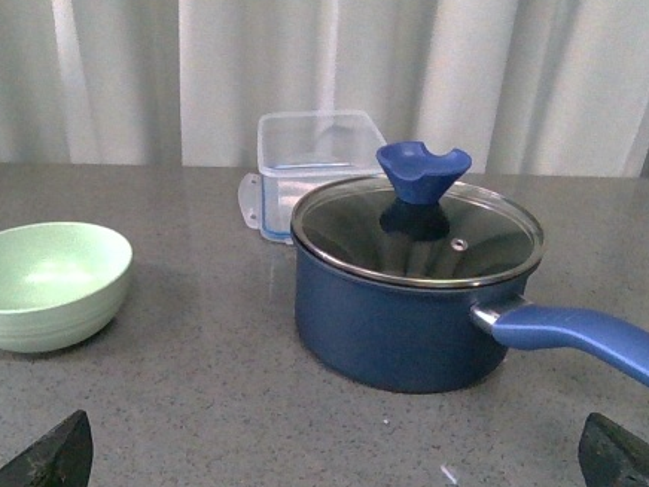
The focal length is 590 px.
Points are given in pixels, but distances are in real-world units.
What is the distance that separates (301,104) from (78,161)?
0.31m

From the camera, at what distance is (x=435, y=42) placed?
0.74 m

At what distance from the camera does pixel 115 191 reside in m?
0.70

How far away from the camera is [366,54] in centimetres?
73.1

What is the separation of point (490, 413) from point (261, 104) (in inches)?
20.56

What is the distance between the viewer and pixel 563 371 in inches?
16.75

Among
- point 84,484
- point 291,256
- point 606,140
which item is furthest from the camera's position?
point 606,140

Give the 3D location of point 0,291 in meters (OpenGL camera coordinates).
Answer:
(-0.257, -0.037, -0.448)

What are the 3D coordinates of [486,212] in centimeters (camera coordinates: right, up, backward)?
(11.6, 2.2, -44.4)

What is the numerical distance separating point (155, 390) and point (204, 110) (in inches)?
18.07

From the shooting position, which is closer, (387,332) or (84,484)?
(84,484)

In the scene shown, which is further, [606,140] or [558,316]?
[606,140]

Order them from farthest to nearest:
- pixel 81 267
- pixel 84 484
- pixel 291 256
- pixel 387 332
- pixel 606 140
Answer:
pixel 606 140, pixel 291 256, pixel 81 267, pixel 387 332, pixel 84 484

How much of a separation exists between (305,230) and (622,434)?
1.047 feet

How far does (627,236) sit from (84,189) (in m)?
0.61

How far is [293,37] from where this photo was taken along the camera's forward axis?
741 mm

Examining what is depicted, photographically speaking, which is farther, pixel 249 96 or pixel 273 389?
pixel 249 96

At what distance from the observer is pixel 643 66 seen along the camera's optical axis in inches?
29.61

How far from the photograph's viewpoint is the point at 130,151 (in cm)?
77.9

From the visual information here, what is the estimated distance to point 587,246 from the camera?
0.62m

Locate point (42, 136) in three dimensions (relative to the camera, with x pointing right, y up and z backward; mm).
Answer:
(-379, 145, -781)

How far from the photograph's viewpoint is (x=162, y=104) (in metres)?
0.78

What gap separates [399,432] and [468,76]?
50.7 cm
